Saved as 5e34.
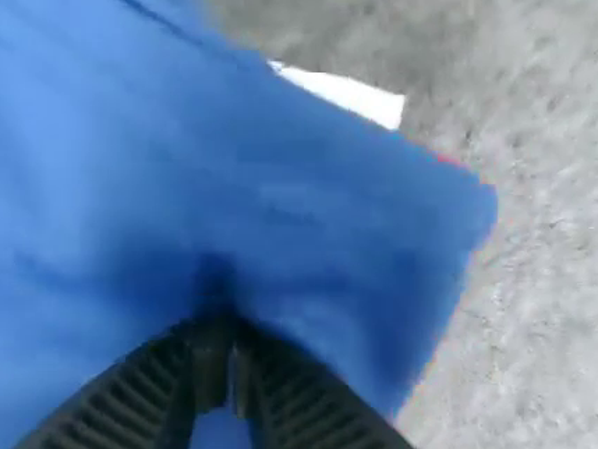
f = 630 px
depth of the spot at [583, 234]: 0.205 metres.
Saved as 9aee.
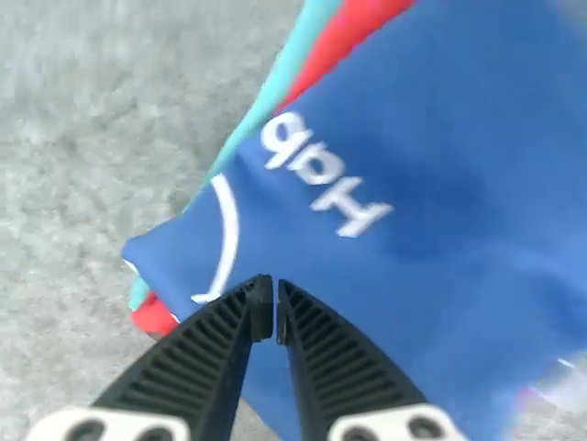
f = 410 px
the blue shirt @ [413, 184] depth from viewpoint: 0.163 metres.
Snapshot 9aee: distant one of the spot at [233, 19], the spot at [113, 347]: The spot at [113, 347].
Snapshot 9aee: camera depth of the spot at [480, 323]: 0.167 metres.
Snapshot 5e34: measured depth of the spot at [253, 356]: 0.121 metres.
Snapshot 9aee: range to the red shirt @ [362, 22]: 0.155 metres.
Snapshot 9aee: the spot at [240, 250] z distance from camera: 0.163 metres.
